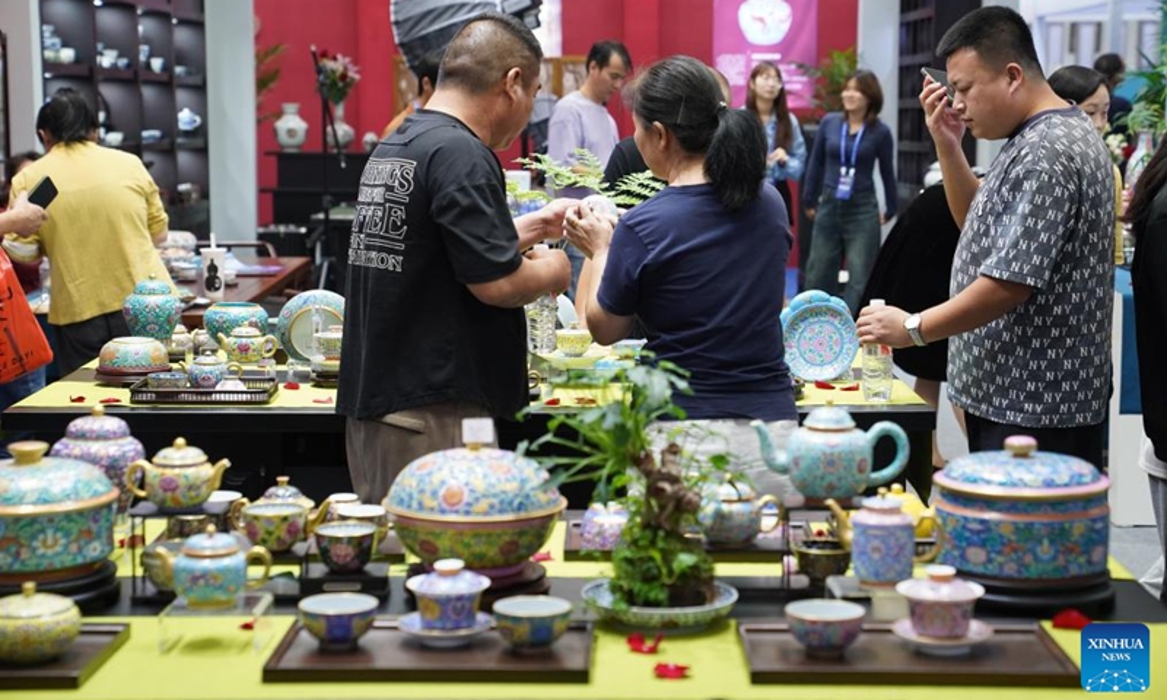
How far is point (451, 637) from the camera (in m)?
2.090
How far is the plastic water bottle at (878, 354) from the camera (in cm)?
389.8
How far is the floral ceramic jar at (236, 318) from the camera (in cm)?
453.9
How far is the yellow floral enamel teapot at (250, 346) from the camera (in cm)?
430.1
